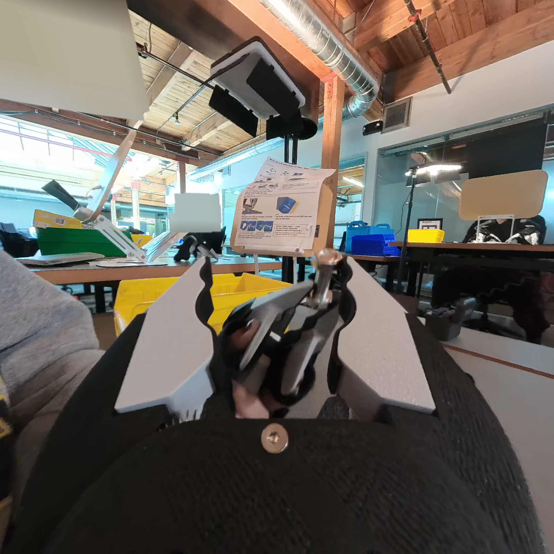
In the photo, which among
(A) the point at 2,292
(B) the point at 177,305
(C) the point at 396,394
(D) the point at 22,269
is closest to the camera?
(C) the point at 396,394

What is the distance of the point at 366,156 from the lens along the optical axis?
3.968 meters

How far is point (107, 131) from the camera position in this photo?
4.981 meters

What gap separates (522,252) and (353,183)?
3.499m

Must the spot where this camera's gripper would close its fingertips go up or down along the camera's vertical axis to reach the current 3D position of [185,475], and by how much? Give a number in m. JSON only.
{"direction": "down", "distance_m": 0.051}

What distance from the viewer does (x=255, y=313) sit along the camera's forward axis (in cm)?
18.5

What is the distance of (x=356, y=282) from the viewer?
0.107m

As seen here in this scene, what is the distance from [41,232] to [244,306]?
3.264 ft

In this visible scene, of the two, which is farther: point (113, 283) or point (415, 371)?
point (113, 283)

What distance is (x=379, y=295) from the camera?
0.322 feet

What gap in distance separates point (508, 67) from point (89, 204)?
4.425m

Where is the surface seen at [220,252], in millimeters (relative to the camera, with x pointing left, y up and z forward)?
(523, 221, 2132)

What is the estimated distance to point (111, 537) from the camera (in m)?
0.038

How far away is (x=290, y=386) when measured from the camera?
163 mm

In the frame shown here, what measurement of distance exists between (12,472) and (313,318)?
21.5 cm

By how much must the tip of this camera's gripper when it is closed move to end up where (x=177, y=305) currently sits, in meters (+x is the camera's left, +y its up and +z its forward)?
(0.040, -0.025, -0.060)

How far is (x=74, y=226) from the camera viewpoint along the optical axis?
2.822 ft

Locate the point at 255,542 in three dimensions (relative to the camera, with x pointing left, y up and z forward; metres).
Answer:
(0.003, -0.043, 0.038)

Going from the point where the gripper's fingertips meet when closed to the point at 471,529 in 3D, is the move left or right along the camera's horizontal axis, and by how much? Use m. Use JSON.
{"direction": "right", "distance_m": 0.033}

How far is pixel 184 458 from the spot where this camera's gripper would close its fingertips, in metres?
0.119

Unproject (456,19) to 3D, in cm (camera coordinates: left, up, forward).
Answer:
(-205.5, 295.5, 266.4)

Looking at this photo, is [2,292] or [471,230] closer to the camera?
[2,292]

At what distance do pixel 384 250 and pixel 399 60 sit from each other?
3.301 metres

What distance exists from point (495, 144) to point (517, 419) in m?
1.494

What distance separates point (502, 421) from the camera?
0.858 ft

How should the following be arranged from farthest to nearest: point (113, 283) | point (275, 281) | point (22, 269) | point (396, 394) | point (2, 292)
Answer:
point (113, 283), point (275, 281), point (22, 269), point (2, 292), point (396, 394)

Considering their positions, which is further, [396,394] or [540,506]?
[540,506]
